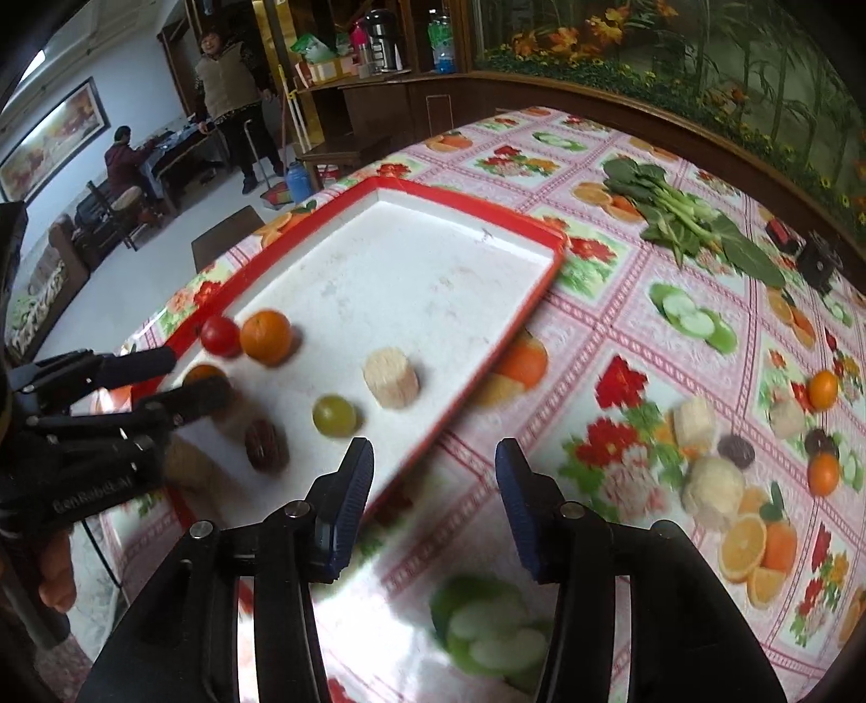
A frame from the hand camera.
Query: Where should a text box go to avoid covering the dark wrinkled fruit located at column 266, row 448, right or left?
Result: right
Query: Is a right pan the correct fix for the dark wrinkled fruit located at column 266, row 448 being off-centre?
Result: no
